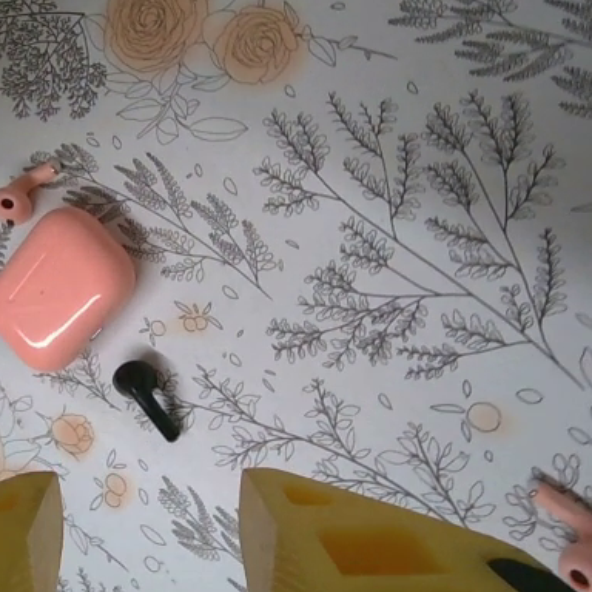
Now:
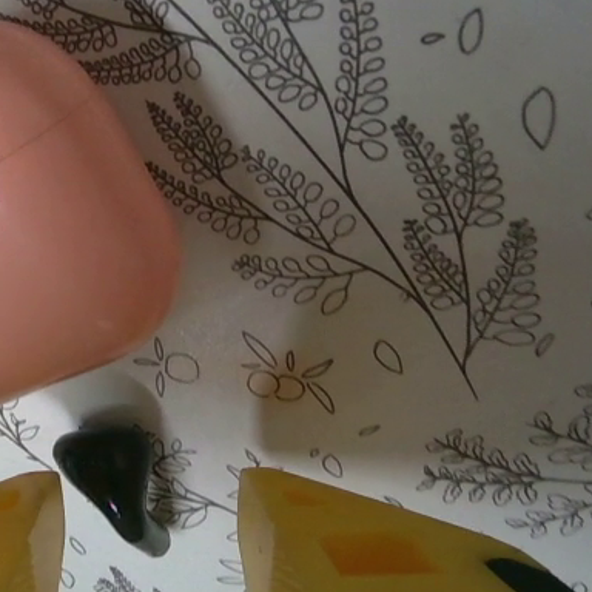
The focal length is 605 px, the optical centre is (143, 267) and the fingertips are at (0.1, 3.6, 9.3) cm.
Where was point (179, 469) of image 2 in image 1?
[173, 388]
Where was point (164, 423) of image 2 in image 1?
[159, 361]
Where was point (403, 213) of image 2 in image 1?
[206, 232]
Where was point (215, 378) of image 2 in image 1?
[171, 328]
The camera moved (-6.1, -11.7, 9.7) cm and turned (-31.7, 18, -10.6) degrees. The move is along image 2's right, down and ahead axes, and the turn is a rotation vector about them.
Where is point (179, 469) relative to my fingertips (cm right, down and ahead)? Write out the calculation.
Same point in image 1: (173, 388)
Lens distortion: small
Corrected for the turn = (173, 388) rotated by (31.7, -18, 10.6) degrees = (-20, 23)
Disparity in y = 23 − 469 = -446 px
Pixels from centre = 23 − 267 = -244 px
Depth = (focal length × move down − pixels from centre × move ahead) / disparity = (605 × (-11.7) − (-244) × 9.7) / (-446) = (-7078.5 − (-2366.8)) / (-446) = -4711.7 / (-446) = 10.6 cm
Right of the camera = (x − centre x) × depth / focal length = (179 − 143) × 10.6 / 605 = 0.6 cm
Down from the camera = (y − centre y) × depth / focal length = (469 − 267) × 10.6 / 605 = 3.5 cm
Offset = (right, down, depth) − fingertips = (0.6, 3.5, 10.6) − (0.1, 3.6, 9.3) = (0.5, -0.1, 1.3) cm
If I closed now, would that point be between the fingertips? maybe
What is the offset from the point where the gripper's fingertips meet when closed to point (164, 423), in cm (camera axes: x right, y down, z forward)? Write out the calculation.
Same point in image 1: (159, 361)
Lens distortion: small
Corrected for the turn = (159, 361) rotated by (31.7, -18, 10.6) degrees = (-32, -12)
Disparity in y = -12 − 423 = -435 px
Pixels from centre = -12 − 267 = -279 px
Depth = (focal length × move down − pixels from centre × move ahead) / disparity = (605 × (-11.7) − (-279) × 9.7) / (-435) = (-7078.5 − (-2706.3)) / (-435) = -4372.2 / (-435) = 10.1 cm
Right of the camera = (x − centre x) × depth / focal length = (164 − 143) × 10.1 / 605 = 0.4 cm
Down from the camera = (y − centre y) × depth / focal length = (423 − 267) × 10.1 / 605 = 2.6 cm
Offset = (right, down, depth) − fingertips = (0.4, 2.6, 10.1) − (0.1, 3.6, 9.3) = (0.3, -1.0, 0.8) cm
If I closed now, would that point be between the fingertips? maybe
